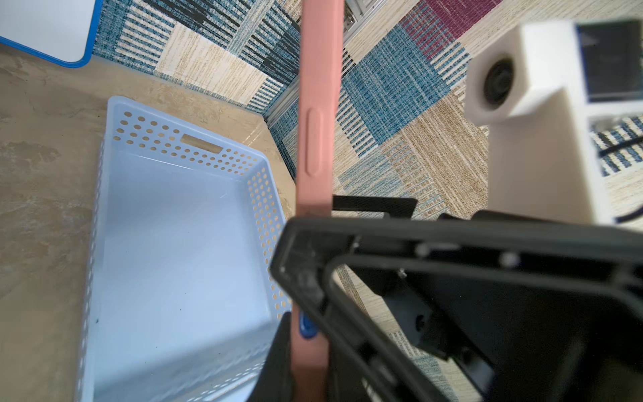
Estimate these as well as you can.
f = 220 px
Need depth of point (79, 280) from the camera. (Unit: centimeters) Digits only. 23.2
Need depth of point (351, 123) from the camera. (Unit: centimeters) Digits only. 60.9
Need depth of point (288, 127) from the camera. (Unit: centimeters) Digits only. 72.5
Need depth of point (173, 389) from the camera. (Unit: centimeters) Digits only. 24.3
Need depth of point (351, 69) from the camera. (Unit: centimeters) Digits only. 60.3
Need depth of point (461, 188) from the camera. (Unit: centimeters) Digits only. 47.9
